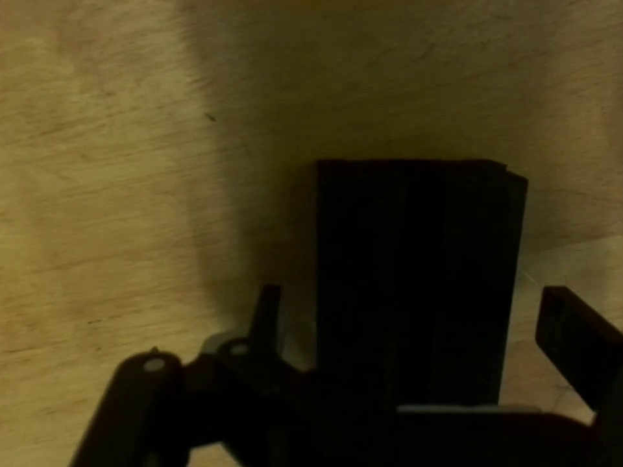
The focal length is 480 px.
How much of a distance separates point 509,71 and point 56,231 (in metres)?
0.172

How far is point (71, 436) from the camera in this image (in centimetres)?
20.3

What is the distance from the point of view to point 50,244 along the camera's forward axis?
0.179 m

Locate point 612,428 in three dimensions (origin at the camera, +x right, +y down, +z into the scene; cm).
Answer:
(5.2, 3.4, 8.1)

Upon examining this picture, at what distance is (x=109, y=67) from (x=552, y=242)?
17.2cm

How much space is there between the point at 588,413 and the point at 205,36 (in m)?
0.217

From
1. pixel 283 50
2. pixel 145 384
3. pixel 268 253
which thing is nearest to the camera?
pixel 145 384

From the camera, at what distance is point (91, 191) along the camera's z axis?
0.568 ft

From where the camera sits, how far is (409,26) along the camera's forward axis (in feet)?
0.521

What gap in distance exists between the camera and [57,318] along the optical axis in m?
0.187

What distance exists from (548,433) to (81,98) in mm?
166

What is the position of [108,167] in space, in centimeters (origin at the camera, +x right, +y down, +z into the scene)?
(-7.2, -2.3, 17.1)

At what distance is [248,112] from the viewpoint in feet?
0.544

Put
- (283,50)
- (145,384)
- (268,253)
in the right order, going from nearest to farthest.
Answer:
(145,384), (283,50), (268,253)

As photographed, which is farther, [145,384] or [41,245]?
[41,245]

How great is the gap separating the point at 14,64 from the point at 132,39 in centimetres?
4.0

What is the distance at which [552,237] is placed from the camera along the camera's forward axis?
7.12 inches

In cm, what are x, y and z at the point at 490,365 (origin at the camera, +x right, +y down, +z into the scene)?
(6.1, 4.5, 16.0)

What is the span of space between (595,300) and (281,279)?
4.98 inches

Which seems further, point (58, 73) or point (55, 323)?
point (55, 323)

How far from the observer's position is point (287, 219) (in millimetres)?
177

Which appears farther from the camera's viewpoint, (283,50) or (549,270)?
(549,270)

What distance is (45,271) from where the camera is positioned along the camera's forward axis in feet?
0.596
